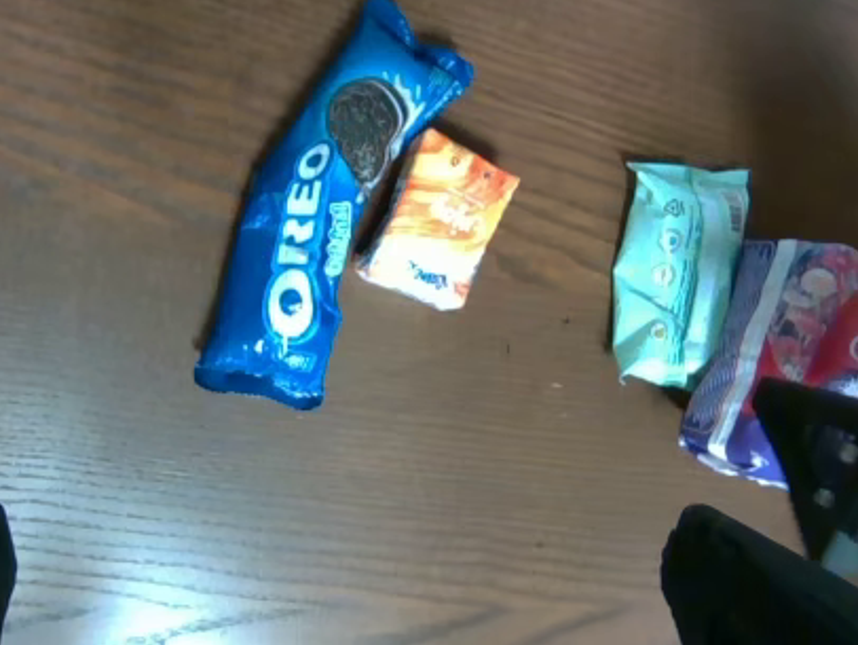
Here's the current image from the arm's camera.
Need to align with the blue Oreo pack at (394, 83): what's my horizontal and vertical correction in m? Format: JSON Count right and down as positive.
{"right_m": 0.026, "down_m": -0.025}
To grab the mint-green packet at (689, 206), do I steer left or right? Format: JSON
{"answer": "right"}
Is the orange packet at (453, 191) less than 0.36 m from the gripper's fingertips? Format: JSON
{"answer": true}
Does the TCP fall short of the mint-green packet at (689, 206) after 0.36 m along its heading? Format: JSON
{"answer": false}
